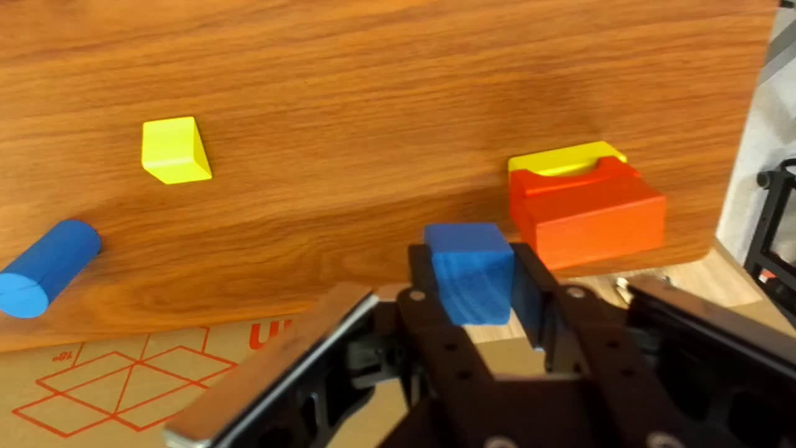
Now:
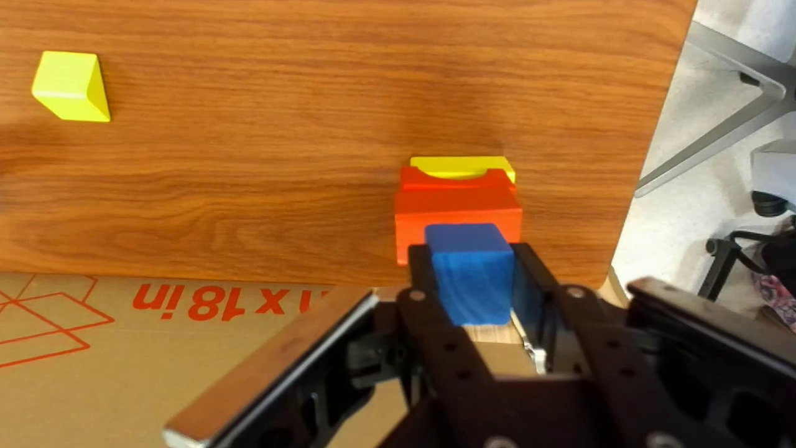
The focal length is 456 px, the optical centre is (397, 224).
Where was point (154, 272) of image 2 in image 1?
[266, 312]
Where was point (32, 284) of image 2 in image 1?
[150, 342]
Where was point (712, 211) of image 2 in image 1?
[759, 144]
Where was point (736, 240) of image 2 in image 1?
[788, 169]
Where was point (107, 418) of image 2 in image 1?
out of view
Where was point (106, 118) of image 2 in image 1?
[208, 176]
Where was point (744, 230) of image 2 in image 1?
[793, 158]
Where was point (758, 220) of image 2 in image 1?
out of view
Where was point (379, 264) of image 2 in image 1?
hidden
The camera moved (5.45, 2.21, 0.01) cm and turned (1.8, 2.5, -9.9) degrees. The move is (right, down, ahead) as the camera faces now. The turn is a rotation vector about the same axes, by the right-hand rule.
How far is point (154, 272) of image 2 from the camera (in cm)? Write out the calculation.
Same point in image 1: (266, 312)
Lens distortion: small
Without the rotation = (266, 312) rotated by (-1.8, -2.5, 9.9) degrees = (229, 302)
Shift in x = 229 - 154 = 75 px
Pixels from centre = 229 - 397 = -168 px
Depth = (focal length * move right - pixels from centre * move ahead) / shift = (456 * 5.45 - (-168) * 0.01) / 75 = (2485.2 - (-1.68)) / 75 = 2486.88 / 75 = 33.2 cm
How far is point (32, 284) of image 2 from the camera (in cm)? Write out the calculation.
Same point in image 1: (150, 342)
Lens distortion: small
Without the rotation = (150, 342) rotated by (-1.8, -2.5, 9.9) degrees = (103, 313)
Shift in x = 103 - 32 = 71 px
Pixels from centre = 103 - 397 = -294 px
Depth = (focal length * move right - pixels from centre * move ahead) / shift = (456 * 5.45 - (-294) * 0.01) / 71 = (2485.2 - (-2.94)) / 71 = 2488.14 / 71 = 35.0 cm
